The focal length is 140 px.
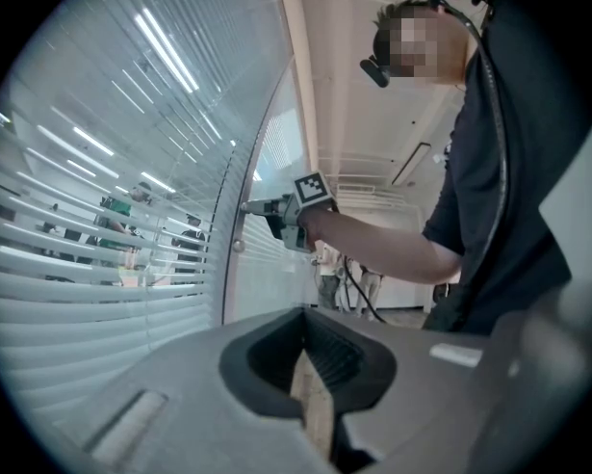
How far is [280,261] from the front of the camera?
74.0 cm

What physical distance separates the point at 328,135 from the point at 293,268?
2.535 metres

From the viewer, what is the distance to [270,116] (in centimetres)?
43.8

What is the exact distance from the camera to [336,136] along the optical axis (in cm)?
230.6

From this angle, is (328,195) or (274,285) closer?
(328,195)

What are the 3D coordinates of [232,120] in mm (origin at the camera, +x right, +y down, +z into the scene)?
(-144, -264, 262)

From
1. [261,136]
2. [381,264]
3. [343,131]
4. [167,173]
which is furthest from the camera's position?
[343,131]

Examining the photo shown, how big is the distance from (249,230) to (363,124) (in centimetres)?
272.9

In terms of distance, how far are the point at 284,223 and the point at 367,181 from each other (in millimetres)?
3751

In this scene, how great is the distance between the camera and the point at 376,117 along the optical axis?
1.747 m

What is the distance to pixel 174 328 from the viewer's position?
160mm

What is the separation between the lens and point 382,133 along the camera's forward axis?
2.014 metres

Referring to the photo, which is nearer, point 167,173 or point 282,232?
point 167,173

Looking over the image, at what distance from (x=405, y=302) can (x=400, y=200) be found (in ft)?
8.341

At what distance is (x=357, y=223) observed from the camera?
0.269 meters

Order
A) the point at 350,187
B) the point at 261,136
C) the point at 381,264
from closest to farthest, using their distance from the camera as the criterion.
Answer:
the point at 381,264
the point at 261,136
the point at 350,187

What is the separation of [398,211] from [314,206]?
161.39 inches

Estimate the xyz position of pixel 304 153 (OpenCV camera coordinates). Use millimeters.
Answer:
(83, -790, 1266)

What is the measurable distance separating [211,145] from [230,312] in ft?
1.148

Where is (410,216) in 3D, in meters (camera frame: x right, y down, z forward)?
(3.035, -0.547, 3.265)

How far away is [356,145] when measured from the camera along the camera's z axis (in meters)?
2.428

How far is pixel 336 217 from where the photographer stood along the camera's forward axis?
277 millimetres
